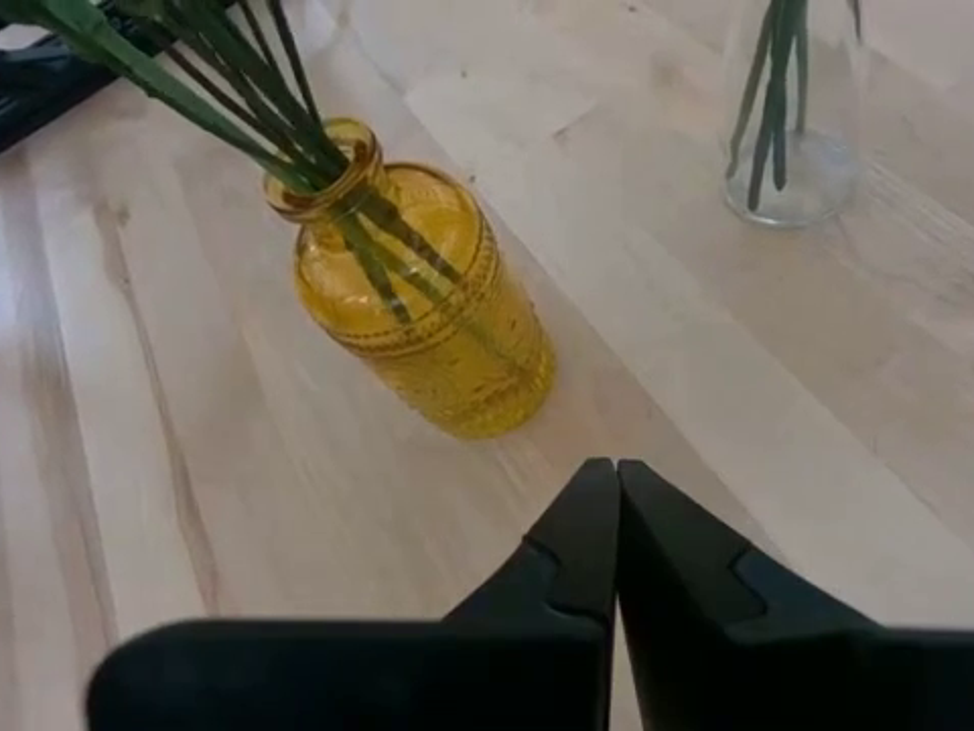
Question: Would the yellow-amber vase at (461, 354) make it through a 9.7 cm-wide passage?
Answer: Yes.

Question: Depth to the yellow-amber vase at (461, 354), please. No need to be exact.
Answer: Roughly 22 cm.

